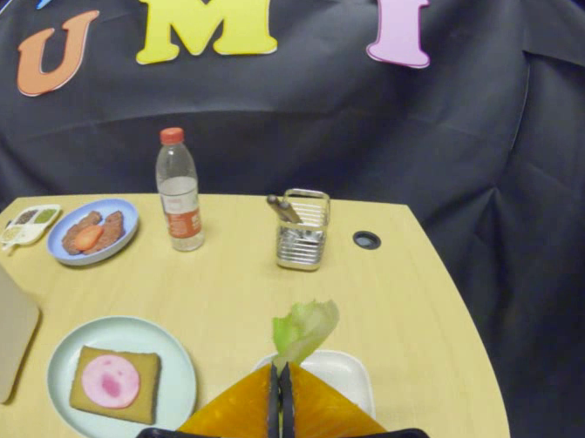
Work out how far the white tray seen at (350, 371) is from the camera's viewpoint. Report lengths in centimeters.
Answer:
28.7 cm.
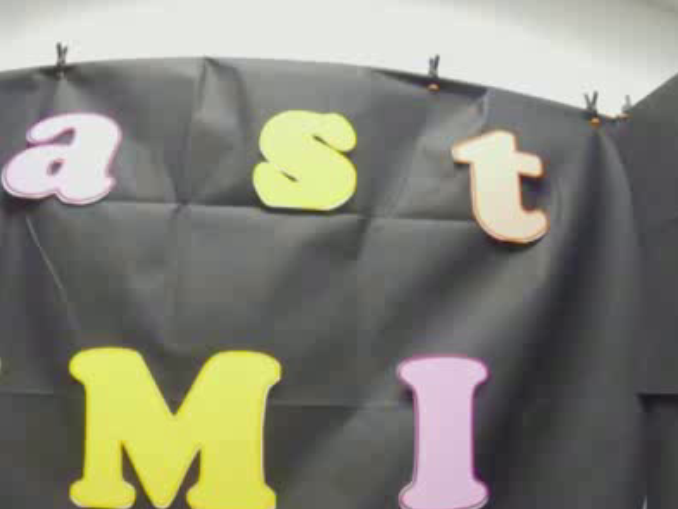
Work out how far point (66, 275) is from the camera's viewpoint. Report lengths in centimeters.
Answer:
91.0 cm.
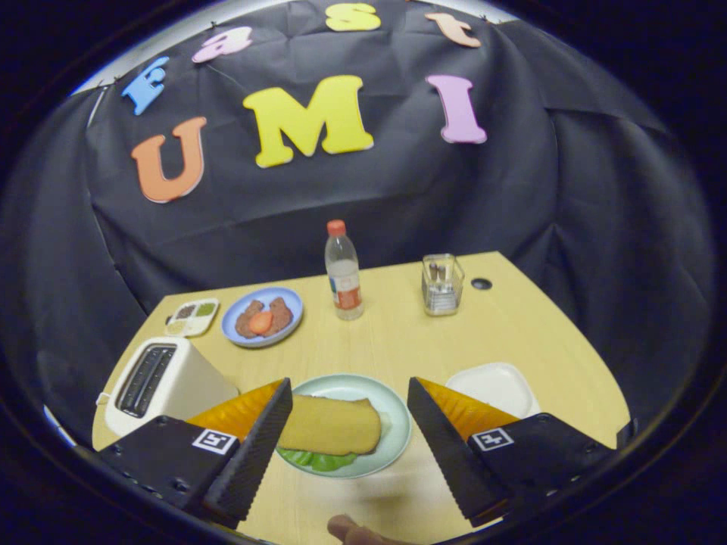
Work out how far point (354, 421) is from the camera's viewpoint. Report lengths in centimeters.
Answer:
25.2 cm.
